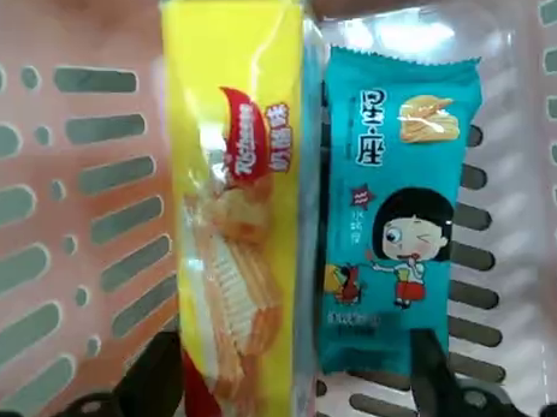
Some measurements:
how far till the fingertips are even with the teal packet seen at column 402, row 222
I need it in cm. Format: JSON
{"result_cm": 1.5}
Quick sanity check: is the yellow packet seen at column 240, row 234 closer than 10 centimeters to the end effector tips? Format: JSON
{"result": true}
For alignment with the teal packet seen at column 402, row 222, would you move the gripper left or right? Format: JSON
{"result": "right"}
How much higher or lower than the tool line is the teal packet seen at column 402, row 222, as seen by the wrist camera (cm)? Format: JSON Count down as positive.
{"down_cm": -3.7}
